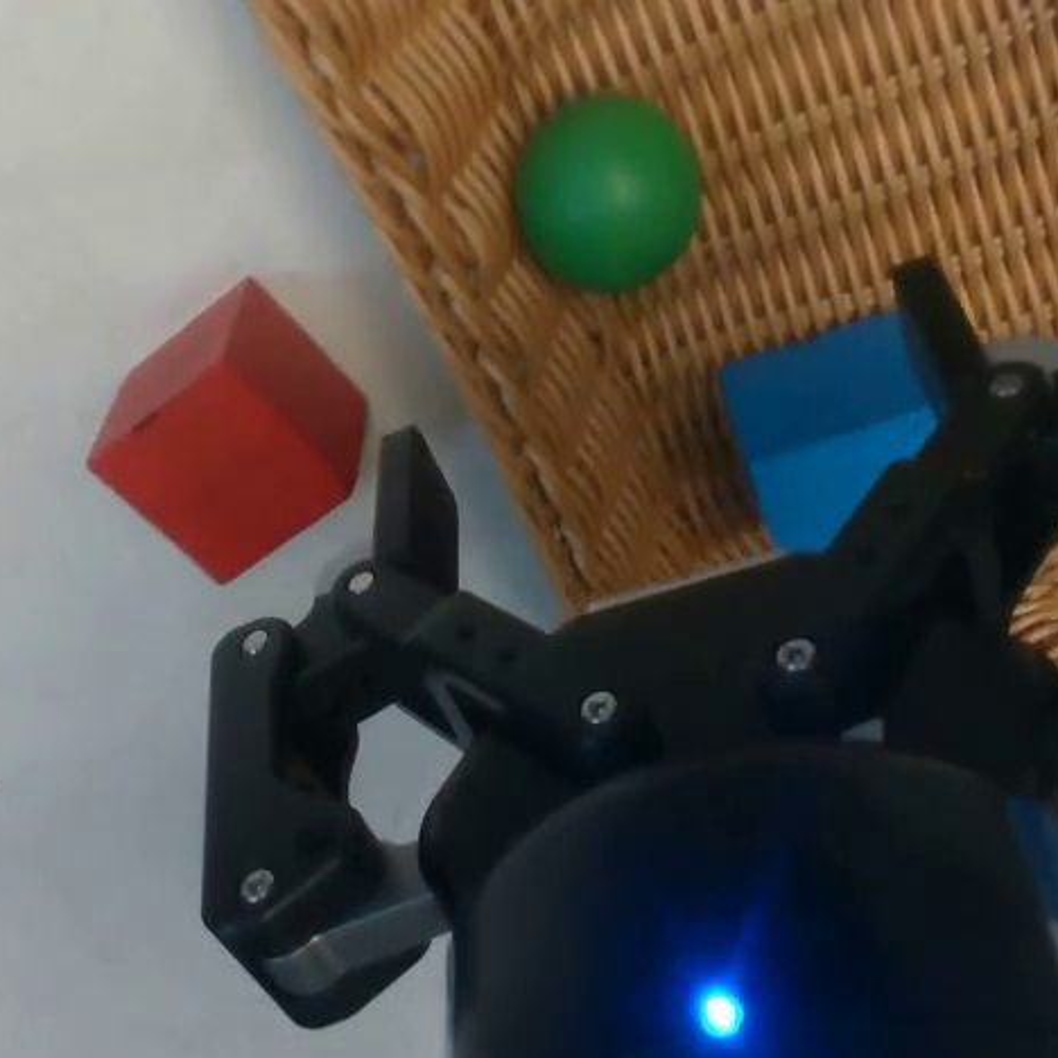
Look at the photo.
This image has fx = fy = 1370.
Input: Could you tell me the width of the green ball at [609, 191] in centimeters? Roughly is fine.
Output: 4 cm
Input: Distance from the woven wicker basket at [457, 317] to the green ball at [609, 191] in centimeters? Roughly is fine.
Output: 4 cm
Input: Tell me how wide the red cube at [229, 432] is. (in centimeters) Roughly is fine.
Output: 7 cm
